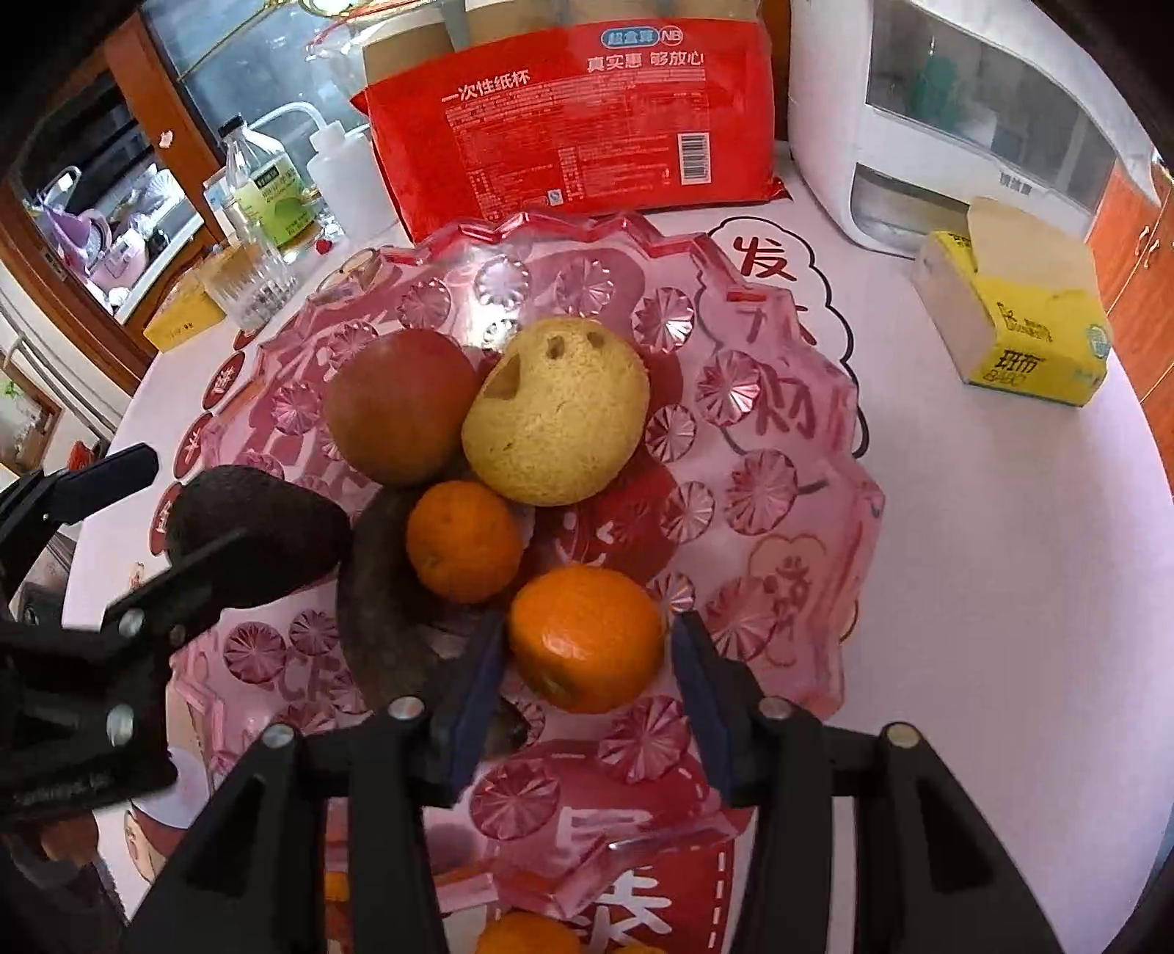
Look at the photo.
### From the gripper camera's point of view, where exactly is the reddish apple? Please answer with x, y, z in centimetres using the axes x right, y down, z forward.
(-7.0, -3.8, 15.4)

### Output the position of the dark avocado relative to the camera: x, y, z in centimetres, axes x right, y down, z forward.
(-11.0, 0.2, 13.6)

### Using the camera axes x right, y down, z forward, what are the x, y, z coordinates of the mandarin in centimetres?
(-4.3, 1.2, 14.8)

### Hey, could you tell me where the yellow pear sits relative to the gripper camera? Give me x, y, z in centimetres, with the axes defined as x right, y down, z forward.
(-1.0, -2.9, 13.7)

